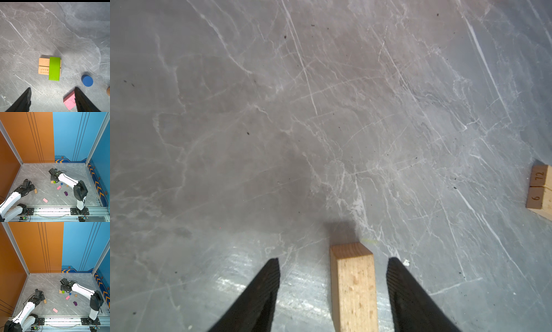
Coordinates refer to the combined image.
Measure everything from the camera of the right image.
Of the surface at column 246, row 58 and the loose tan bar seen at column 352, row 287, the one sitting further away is the surface at column 246, row 58.
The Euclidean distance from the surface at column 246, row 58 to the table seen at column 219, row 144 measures 3.0 inches.
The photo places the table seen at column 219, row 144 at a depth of 6.1 inches.
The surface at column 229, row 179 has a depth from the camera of 6.1 inches.
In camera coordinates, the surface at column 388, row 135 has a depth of 7.4 inches.
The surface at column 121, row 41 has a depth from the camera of 5.8 inches.
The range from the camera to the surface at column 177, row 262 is 5.7 inches.
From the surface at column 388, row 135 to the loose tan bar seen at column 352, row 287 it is 5.1 inches.
